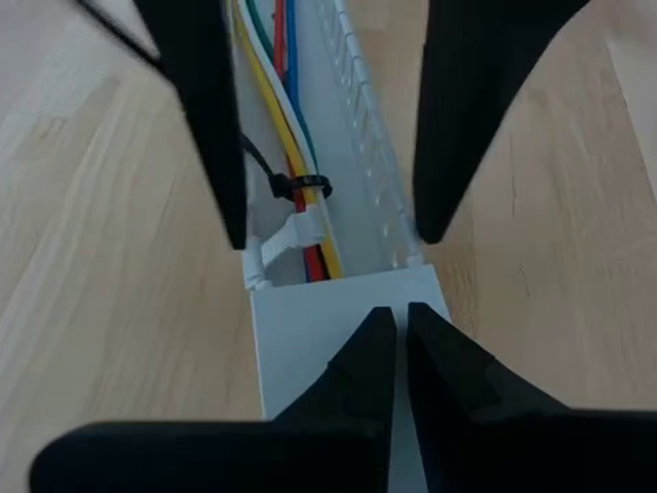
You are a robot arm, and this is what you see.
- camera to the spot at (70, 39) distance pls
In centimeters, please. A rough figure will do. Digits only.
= 24
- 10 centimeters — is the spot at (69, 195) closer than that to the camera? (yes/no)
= No.
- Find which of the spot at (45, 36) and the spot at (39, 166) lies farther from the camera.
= spot at (45, 36)
